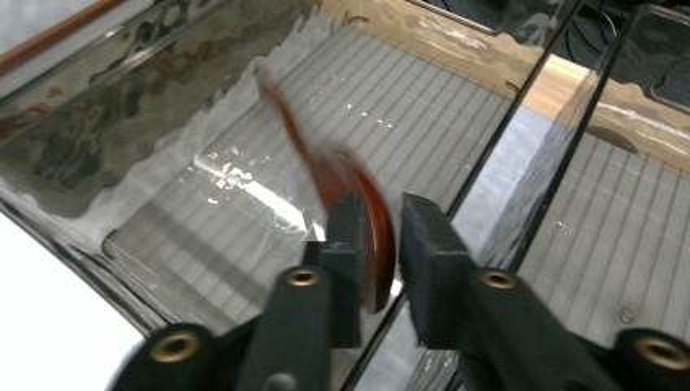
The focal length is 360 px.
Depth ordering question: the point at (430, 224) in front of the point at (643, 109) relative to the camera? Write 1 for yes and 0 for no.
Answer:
1
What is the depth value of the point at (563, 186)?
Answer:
The camera sees the point at (563, 186) at a depth of 21.7 centimeters.
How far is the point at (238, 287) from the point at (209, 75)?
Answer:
The straight-line distance between the point at (238, 287) and the point at (209, 75) is 13.4 centimeters.
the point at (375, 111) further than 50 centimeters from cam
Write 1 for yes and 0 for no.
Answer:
0
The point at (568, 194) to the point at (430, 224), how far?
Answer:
A straight line from the point at (568, 194) to the point at (430, 224) would be 17.4 centimeters long.
